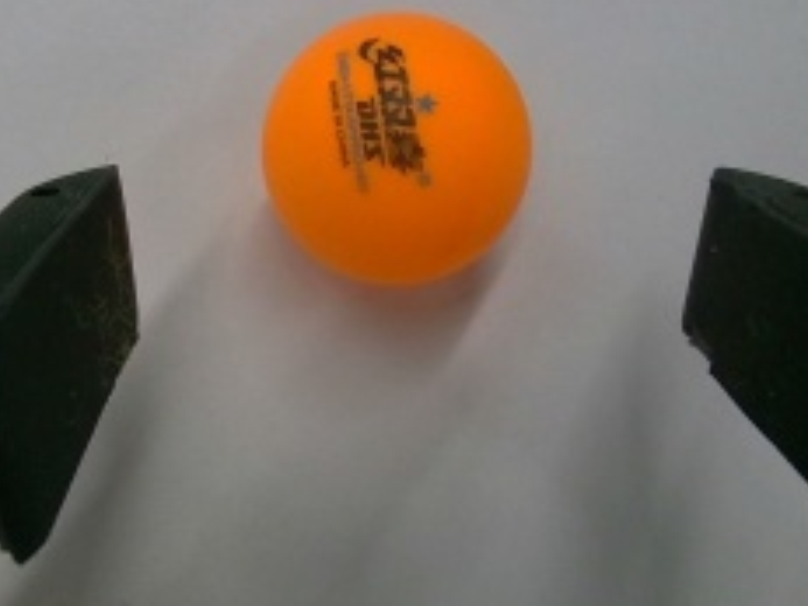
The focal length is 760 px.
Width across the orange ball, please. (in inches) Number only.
1.5
